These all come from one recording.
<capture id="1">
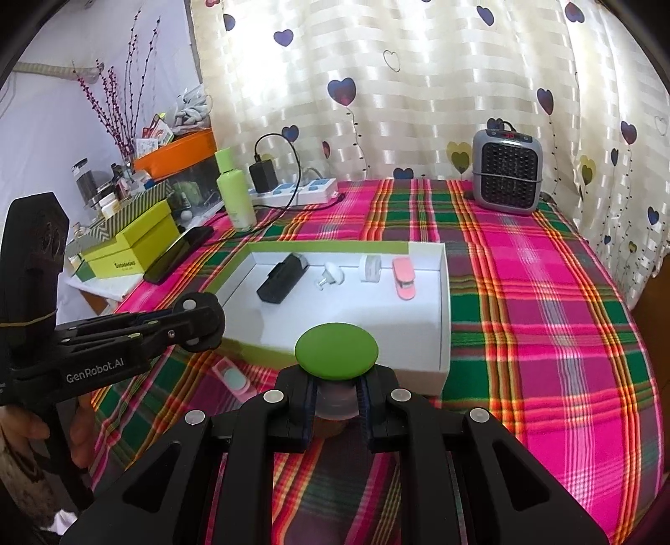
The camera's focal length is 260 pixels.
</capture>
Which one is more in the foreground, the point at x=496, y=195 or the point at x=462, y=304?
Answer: That would be the point at x=462, y=304.
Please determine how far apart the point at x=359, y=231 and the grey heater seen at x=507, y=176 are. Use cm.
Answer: Best guess: 24.7 cm.
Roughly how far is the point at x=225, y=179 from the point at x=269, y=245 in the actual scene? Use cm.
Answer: It's about 17.8 cm.
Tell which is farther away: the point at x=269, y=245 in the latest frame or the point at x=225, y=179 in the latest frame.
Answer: That's the point at x=225, y=179 in the latest frame.
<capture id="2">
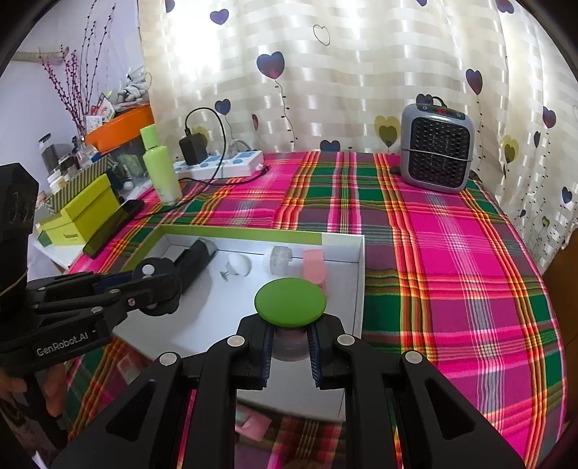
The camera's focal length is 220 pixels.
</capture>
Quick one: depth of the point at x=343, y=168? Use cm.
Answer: I'd say 37.5 cm.
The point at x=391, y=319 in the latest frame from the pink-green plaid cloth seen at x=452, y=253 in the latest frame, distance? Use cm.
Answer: About 11.5 cm, straight-line.
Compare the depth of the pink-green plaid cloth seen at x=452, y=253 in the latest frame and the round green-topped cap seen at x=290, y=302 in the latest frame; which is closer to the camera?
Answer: the round green-topped cap
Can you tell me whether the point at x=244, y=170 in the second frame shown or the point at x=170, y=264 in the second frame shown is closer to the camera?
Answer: It looks like the point at x=170, y=264 in the second frame shown is nearer.
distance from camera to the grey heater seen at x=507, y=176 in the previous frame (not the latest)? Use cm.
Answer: Looks like 29.9 cm.
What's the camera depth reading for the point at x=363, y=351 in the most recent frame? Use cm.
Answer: Close to 6.9 cm.
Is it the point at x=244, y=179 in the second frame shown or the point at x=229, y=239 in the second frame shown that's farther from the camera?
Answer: The point at x=244, y=179 in the second frame shown sits farther back.
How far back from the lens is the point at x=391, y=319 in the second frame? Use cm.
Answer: 15.9 cm from the camera.
